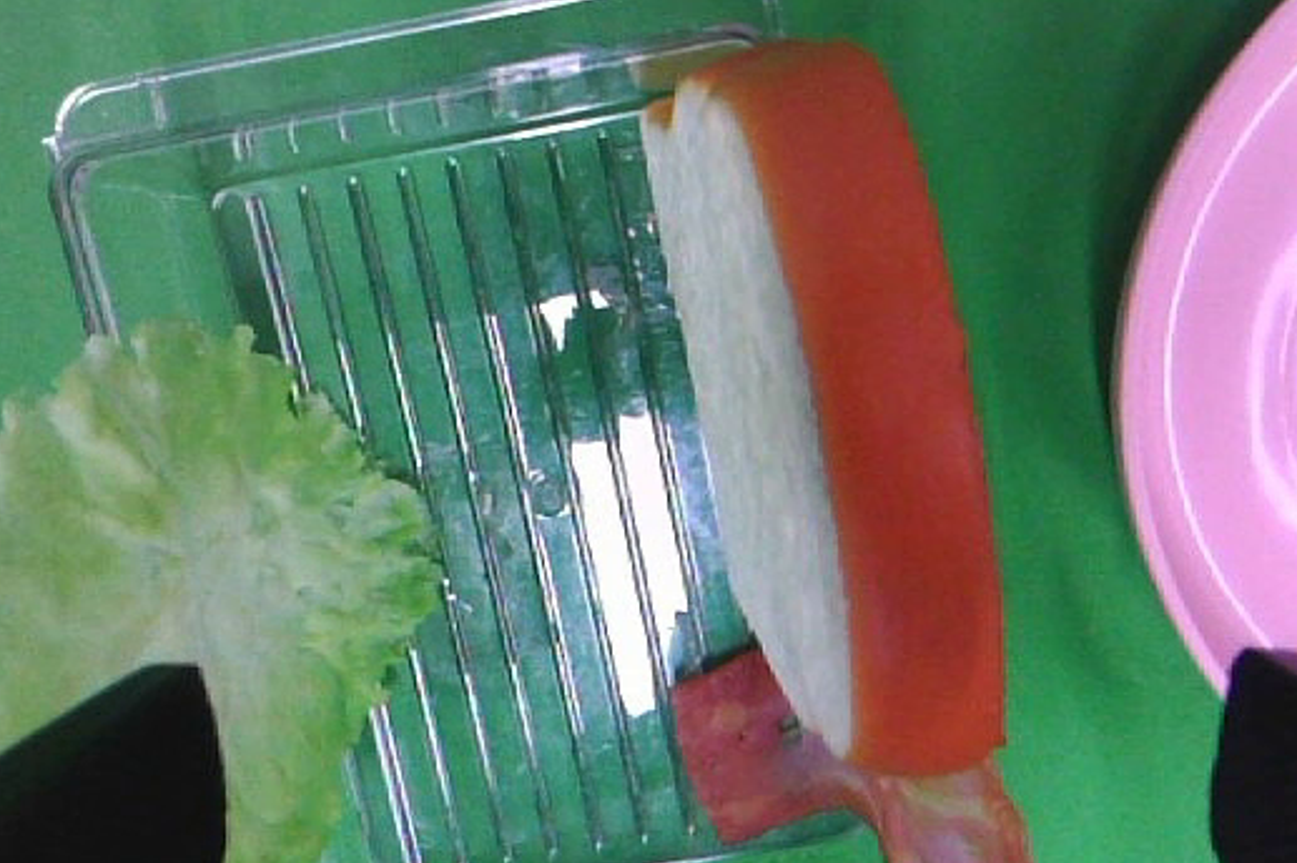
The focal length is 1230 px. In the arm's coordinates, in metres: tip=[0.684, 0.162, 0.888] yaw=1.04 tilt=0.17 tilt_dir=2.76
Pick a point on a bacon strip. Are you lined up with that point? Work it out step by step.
Bacon strip: at (954, 839)
Where the gripper would land: (723, 456)
Error right in the image ≈ 0.040 m
Error up in the image ≈ -0.052 m
Image right, in the arm's axes = (cos(yaw), sin(yaw)) = (cos(1.04), sin(1.04)) = (0.506, 0.862)
Image up, in the arm's axes = (-sin(yaw), cos(yaw)) = (-0.862, 0.506)
Move = error right * image right + error up * image up = 0.040 * (0.506, 0.862) + (-0.052) * (-0.862, 0.506) = (0.065, 0.008) m
Goal = tip + move = (0.684, 0.162) + (0.065, 0.008) = (0.749, 0.170) m
Distance to move = sqrt(0.065^2 + 0.008^2) = 0.065 m
Lined up (within 0.02 m)? 0.065 >= 0.02, so no
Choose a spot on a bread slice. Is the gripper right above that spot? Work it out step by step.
Bread slice: at (804, 247)
Where the gripper would land: (723, 456)
Error right in the image ≈ 0.009 m
Error up in the image ≈ 0.047 m
Image right, in the arm's axes = (cos(yaw), sin(yaw)) = (cos(1.04), sin(1.04)) = (0.506, 0.862)
Image up, in the arm's axes = (-sin(yaw), cos(yaw)) = (-0.862, 0.506)
Move = error right * image right + error up * image up = 0.009 * (0.506, 0.862) + 0.047 * (-0.862, 0.506) = (-0.036, 0.032) m
Goal = tip + move = (0.684, 0.162) + (-0.036, 0.032) = (0.648, 0.194) m
Distance to move = sqrt((-0.036)^2 + 0.032^2) = 0.048 m
Lined up (within 0.02 m)? 0.048 >= 0.02, so no
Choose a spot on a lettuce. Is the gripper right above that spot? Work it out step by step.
Lettuce: at (179, 510)
Where the gripper would land: (723, 456)
Error right in the image ≈ -0.101 m
Error up in the image ≈ -0.009 m
Image right, in the arm's axes = (cos(yaw), sin(yaw)) = (cos(1.04), sin(1.04)) = (0.506, 0.862)
Image up, in the arm's axes = (-sin(yaw), cos(yaw)) = (-0.862, 0.506)
Move = error right * image right + error up * image up = -0.101 * (0.506, 0.862) + (-0.009) * (-0.862, 0.506) = (-0.043, -0.092) m
Goal = tip + move = (0.684, 0.162) + (-0.043, -0.092) = (0.641, 0.070) m
Distance to move = sqrt((-0.043)^2 + (-0.092)^2) = 0.102 m
Lined up (within 0.02 m)? 0.102 >= 0.02, so no
